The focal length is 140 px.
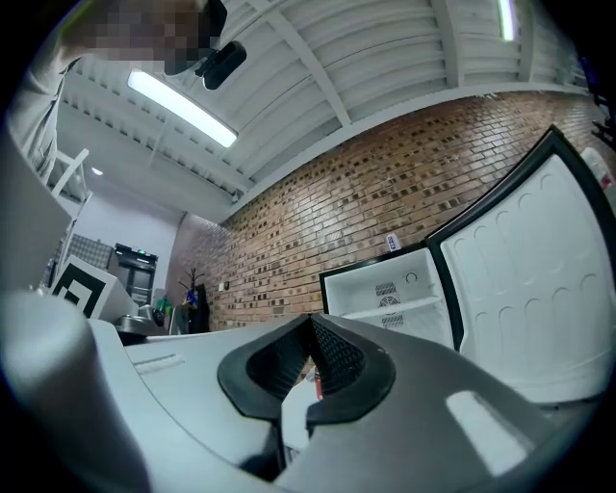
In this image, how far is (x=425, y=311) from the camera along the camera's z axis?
17.73 inches

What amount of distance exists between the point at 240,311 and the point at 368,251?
4.236 feet

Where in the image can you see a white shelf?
(395, 309)

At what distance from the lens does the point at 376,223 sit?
82.9 cm

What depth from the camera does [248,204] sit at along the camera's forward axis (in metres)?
1.80

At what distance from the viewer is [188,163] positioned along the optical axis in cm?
153.3

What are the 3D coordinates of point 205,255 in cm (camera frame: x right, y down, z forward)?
(-181.5, 21.2, 221.5)

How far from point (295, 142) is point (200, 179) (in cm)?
151.8

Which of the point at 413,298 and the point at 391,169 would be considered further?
the point at 391,169

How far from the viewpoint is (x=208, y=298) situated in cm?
174.5

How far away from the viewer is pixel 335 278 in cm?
53.3

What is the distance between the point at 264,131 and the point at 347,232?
153.0 cm

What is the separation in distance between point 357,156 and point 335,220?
59.3 cm

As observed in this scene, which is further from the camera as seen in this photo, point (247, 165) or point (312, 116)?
point (247, 165)

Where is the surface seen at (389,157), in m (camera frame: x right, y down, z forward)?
(0.587, -0.634, 0.896)

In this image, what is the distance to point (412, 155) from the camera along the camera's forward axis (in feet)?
2.62

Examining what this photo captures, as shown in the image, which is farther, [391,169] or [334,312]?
[391,169]

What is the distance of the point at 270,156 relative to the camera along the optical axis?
1720mm
